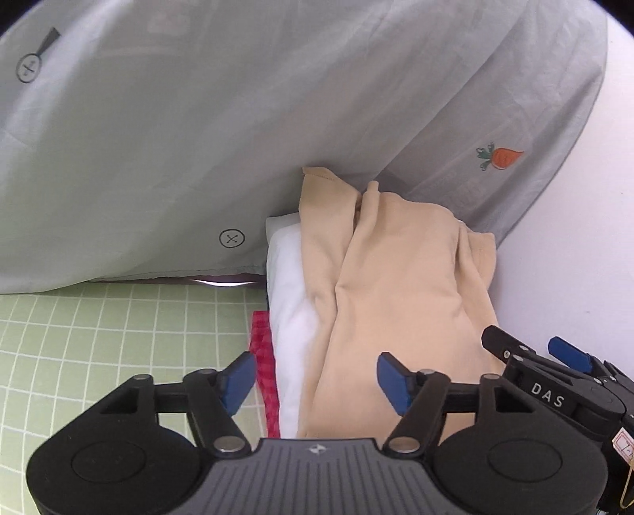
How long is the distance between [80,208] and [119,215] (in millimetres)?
52

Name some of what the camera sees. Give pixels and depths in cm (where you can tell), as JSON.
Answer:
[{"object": "folded white garment", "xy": [289, 301]}, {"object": "light green gridded mat", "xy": [99, 336], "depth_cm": 24.7}, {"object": "folded beige garment", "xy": [396, 285]}]

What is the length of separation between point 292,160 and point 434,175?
0.159 meters

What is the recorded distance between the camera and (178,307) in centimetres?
31.3

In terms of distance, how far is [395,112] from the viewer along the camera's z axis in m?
0.233

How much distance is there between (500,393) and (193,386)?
0.101m

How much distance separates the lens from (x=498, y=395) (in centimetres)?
7.9

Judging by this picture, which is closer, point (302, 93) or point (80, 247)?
point (302, 93)

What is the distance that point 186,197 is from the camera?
267 mm

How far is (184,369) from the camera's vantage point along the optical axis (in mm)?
263

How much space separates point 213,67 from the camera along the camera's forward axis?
17.1 centimetres

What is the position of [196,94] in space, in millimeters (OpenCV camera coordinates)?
(-97, -157, 186)

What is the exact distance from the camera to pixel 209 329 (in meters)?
0.305

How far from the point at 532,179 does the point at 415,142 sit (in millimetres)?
176

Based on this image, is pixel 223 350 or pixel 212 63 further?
pixel 223 350

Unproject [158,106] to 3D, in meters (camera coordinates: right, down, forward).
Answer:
(-0.131, -0.151, 0.184)

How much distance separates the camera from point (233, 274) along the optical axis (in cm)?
37.5
